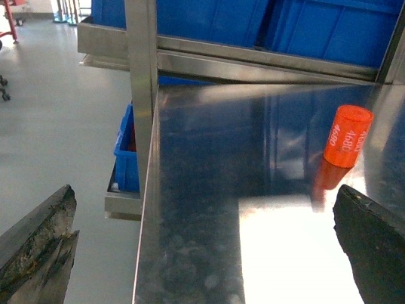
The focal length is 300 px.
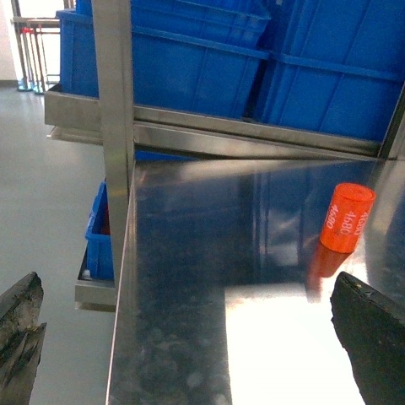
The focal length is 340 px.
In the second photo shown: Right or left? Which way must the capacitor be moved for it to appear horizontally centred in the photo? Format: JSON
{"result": "left"}
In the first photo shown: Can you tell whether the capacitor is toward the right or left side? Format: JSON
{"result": "right"}
